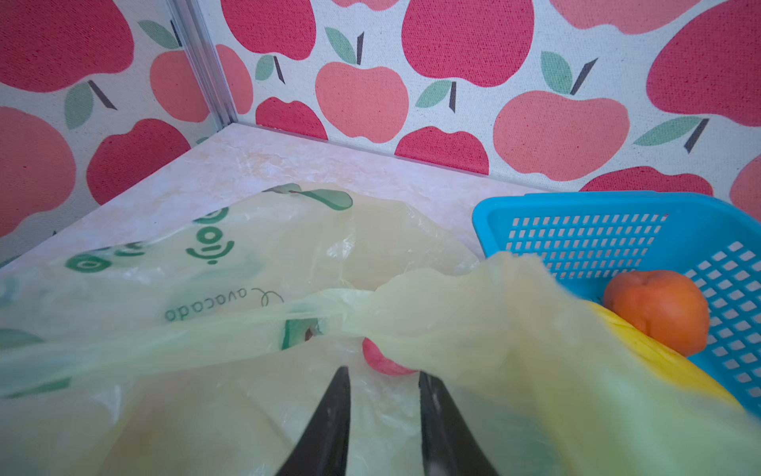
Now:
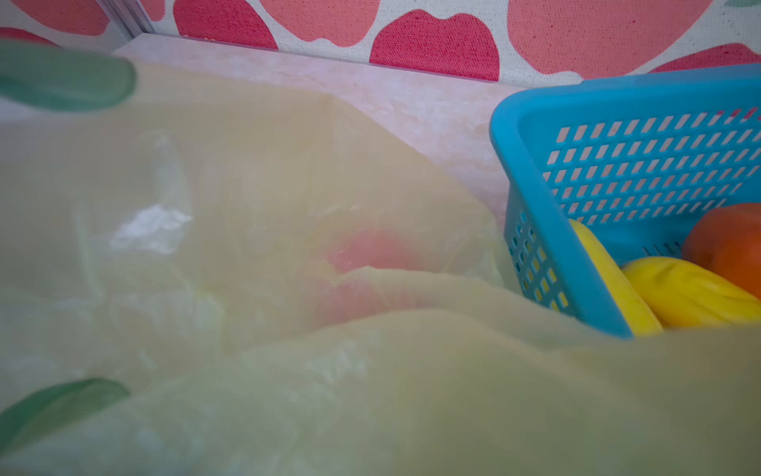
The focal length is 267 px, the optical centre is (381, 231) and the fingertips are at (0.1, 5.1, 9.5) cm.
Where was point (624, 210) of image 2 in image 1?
[565, 271]
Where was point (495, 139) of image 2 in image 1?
[474, 223]
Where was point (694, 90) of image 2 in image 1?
[597, 203]
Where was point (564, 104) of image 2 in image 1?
[515, 206]
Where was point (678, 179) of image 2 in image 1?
[596, 253]
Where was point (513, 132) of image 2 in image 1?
[484, 220]
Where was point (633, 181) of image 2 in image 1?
[566, 252]
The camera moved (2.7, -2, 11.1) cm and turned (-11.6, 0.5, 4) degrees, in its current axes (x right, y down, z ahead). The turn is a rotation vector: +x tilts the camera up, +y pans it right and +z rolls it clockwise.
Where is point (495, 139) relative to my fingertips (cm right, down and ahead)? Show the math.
In image 1: (474, 223)
Lens distortion: small, but non-square pixels can throw off triangulation
Estimated depth ≈ 14.0 cm
Right of the camera ≈ 6.0 cm
Down from the camera ≈ -4.5 cm
Offset = (right, down, depth) − fingertips = (6.0, -4.5, 14.0) − (0.1, 5.1, 9.5) = (5.9, -9.6, 4.5) cm
Would closing now pinch that exact spot? no
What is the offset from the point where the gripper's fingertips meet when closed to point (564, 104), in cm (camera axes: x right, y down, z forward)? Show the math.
In image 1: (515, 206)
Lens distortion: small
Corrected for the turn = (515, 206) rotated by (11.6, -0.5, -4) degrees = (514, 140)
Parallax in x = 514 − 564 = -50 px
Pixels from centre = 514 − 381 = 133 px
Depth = (focal length × move right − pixels from centre × move ahead) ÷ parallax = (267 × 2.7 − 133 × 11.1) ÷ (-50) = (720.9 − 1476.3) ÷ (-50) = -755.4 ÷ (-50) = 15.1 cm
Right of the camera ≈ 10.4 cm
Down from the camera ≈ -6.7 cm
Offset = (right, down, depth) − fingertips = (10.4, -6.7, 15.1) − (0.1, 5.1, 9.5) = (10.3, -11.8, 5.6) cm
Would closing now pinch that exact spot? no
